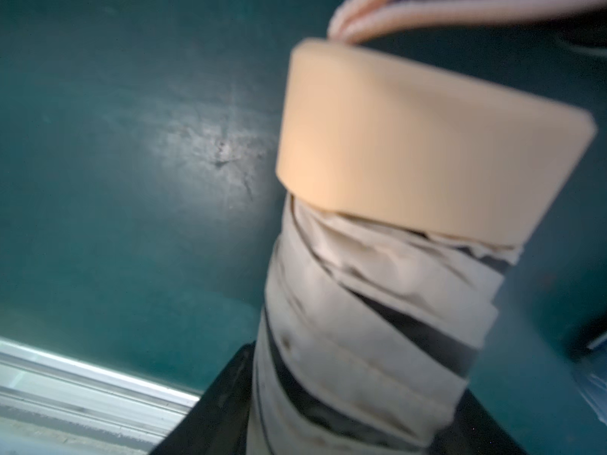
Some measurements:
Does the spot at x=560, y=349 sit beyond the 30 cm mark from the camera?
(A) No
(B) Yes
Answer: (A) No
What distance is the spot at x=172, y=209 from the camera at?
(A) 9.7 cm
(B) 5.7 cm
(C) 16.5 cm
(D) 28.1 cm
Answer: (A) 9.7 cm
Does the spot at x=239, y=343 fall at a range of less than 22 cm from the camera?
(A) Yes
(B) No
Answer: (A) Yes
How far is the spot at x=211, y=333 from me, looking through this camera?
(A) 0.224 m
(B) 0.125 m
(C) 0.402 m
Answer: (B) 0.125 m
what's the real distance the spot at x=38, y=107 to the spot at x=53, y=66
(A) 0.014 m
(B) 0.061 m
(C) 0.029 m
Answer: (A) 0.014 m
